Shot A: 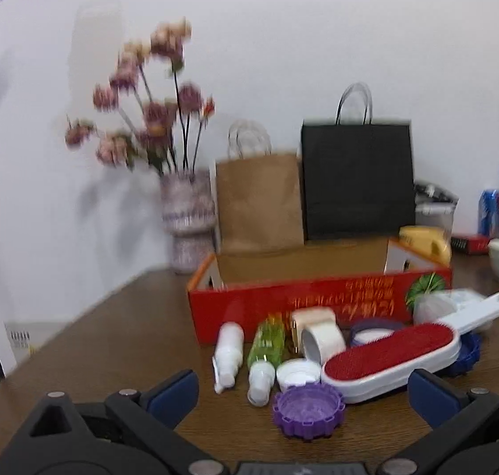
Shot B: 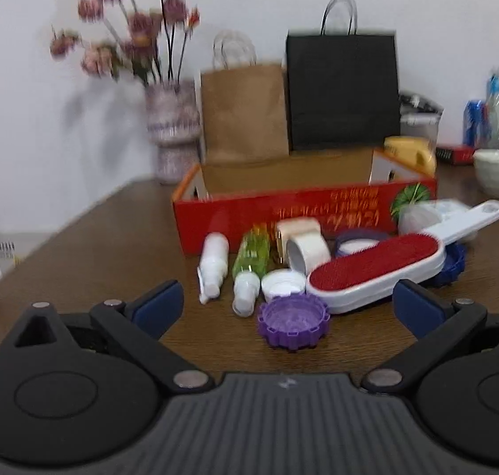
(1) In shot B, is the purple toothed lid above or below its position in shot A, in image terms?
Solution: Above.
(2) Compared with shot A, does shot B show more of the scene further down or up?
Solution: Down.
